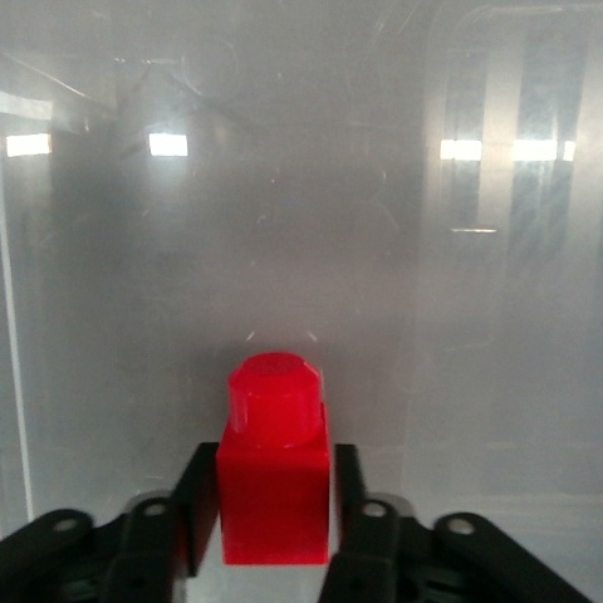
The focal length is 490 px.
How wide should I open the fingers to get around the red block? Give it in cm.
3.0

Report the depth value at the red block. Give it in cm.
12.9

I'd like the real length of the red block, please. Give it in cm.
5.8

